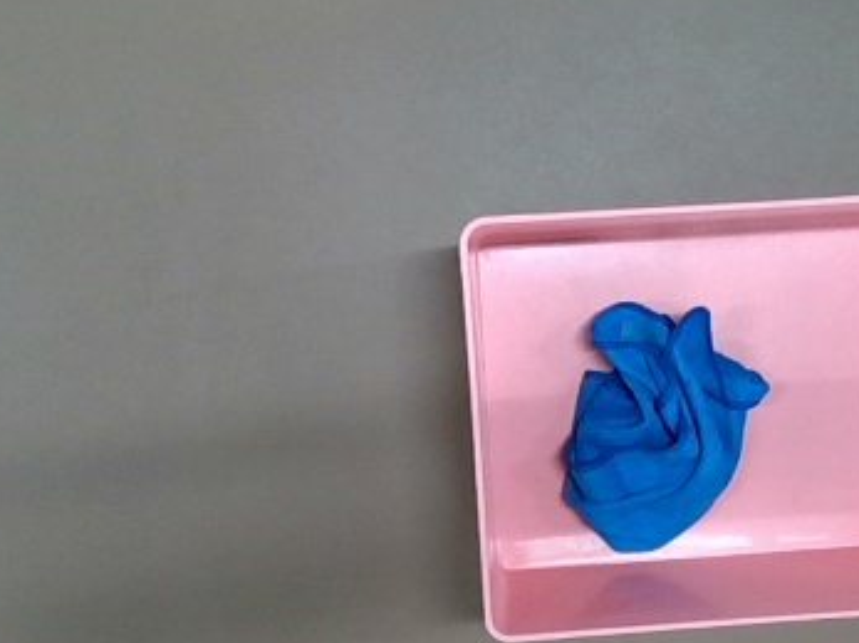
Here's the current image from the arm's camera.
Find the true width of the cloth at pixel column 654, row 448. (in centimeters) about 10.7 centimeters
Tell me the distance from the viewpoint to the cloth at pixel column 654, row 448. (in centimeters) about 60.6 centimeters
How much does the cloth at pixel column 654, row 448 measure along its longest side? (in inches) about 6.2 inches
